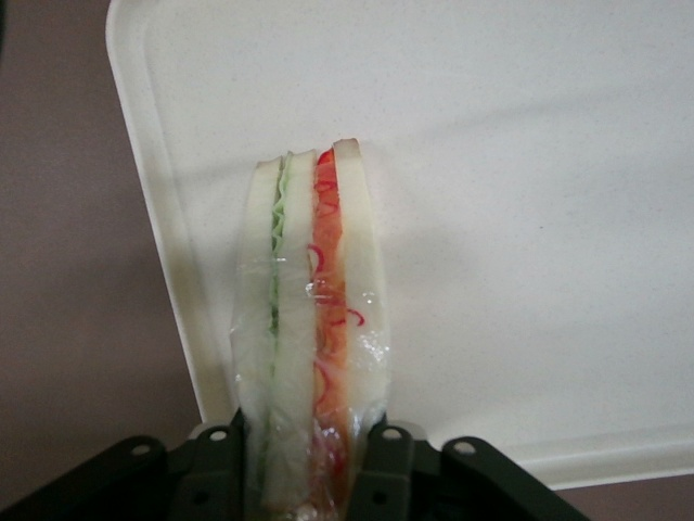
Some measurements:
* **the tray @ x=524, y=129 lateral side:** right
* **distance camera to the tray @ x=524, y=129 (inches):** 7
